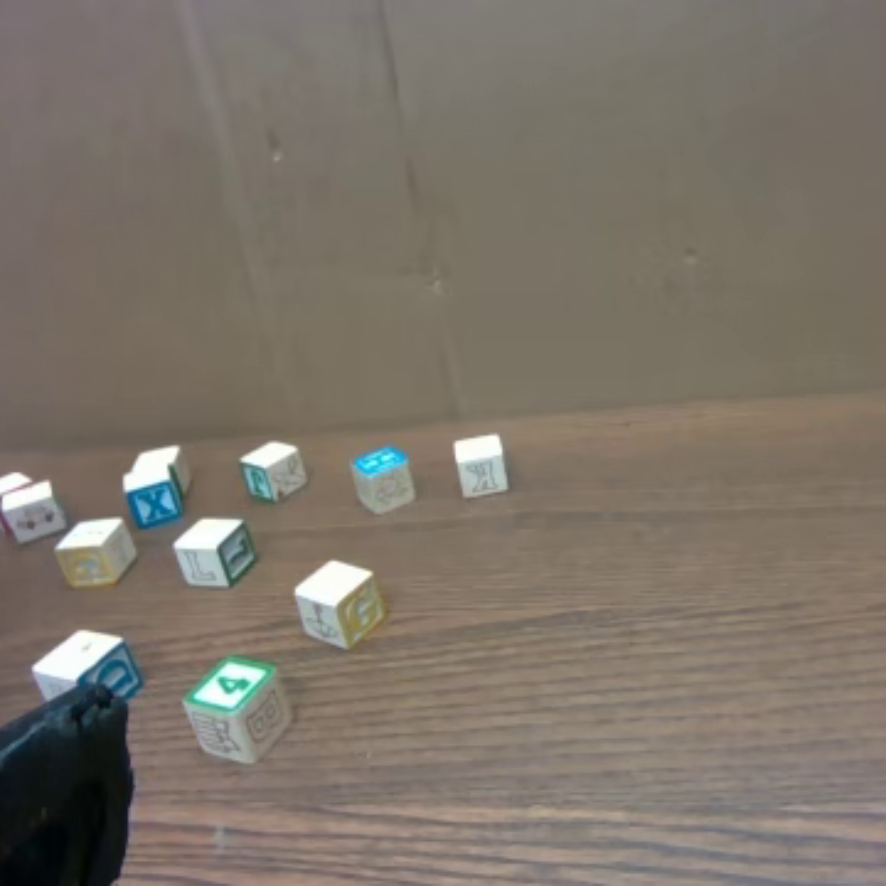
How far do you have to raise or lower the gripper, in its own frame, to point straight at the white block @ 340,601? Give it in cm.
It's 16.6 centimeters down in the gripper's frame.

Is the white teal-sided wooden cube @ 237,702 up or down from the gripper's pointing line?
Move down.

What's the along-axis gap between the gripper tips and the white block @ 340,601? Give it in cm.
Still 25.4 centimeters.

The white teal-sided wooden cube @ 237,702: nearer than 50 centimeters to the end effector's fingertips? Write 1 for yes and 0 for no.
1

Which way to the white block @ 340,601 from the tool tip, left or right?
That's left.

